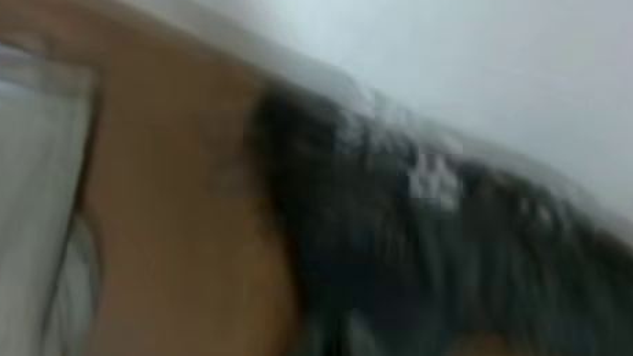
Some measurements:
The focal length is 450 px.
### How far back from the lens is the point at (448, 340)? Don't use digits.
fifty-four centimetres

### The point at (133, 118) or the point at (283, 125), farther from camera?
the point at (283, 125)

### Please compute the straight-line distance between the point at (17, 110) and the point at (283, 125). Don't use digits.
twenty-five centimetres

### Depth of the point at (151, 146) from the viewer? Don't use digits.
forty-five centimetres

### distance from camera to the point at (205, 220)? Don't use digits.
forty-five centimetres

